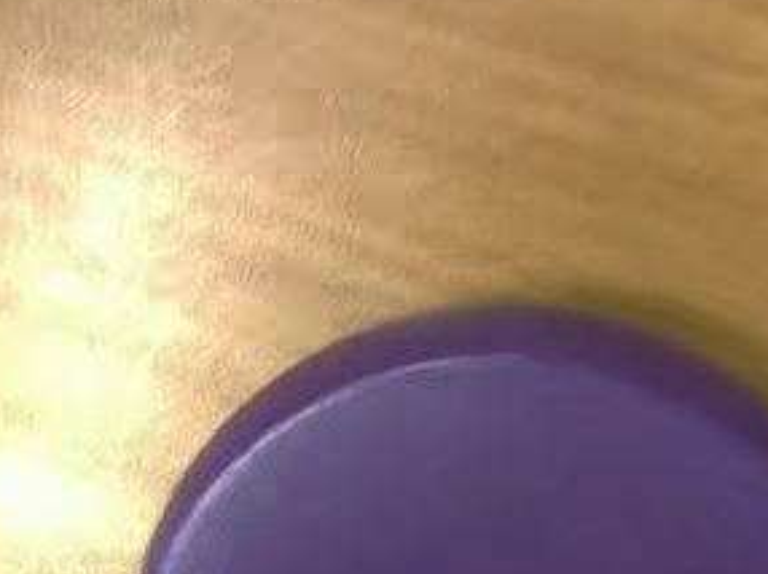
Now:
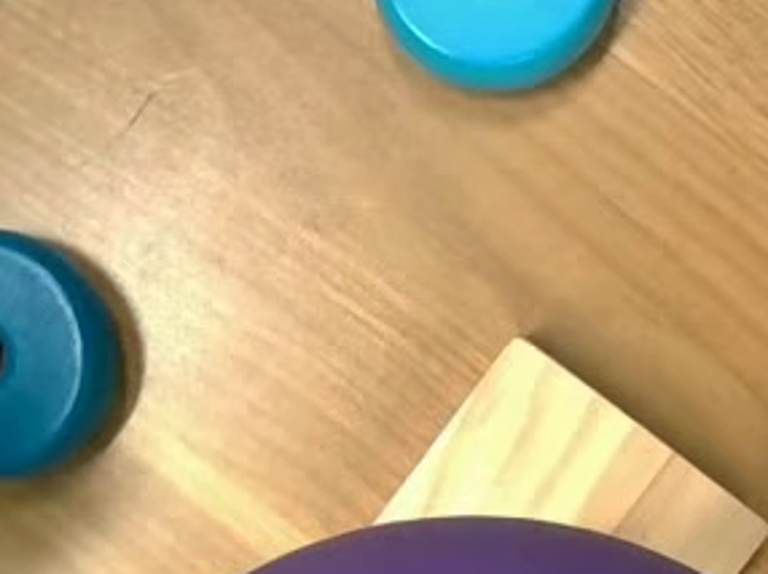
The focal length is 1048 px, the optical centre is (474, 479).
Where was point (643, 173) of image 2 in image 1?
out of view
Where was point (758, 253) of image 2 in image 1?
out of view
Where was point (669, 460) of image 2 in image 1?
out of view
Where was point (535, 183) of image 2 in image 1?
out of view
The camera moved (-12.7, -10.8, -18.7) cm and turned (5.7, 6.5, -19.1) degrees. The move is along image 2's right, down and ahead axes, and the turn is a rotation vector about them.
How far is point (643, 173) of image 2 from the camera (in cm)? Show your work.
In image 1: out of view, so can't triangulate
Estimated depth: about 27.9 cm
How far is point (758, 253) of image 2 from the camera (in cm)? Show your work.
In image 1: out of view, so can't triangulate
Estimated depth: about 28.0 cm
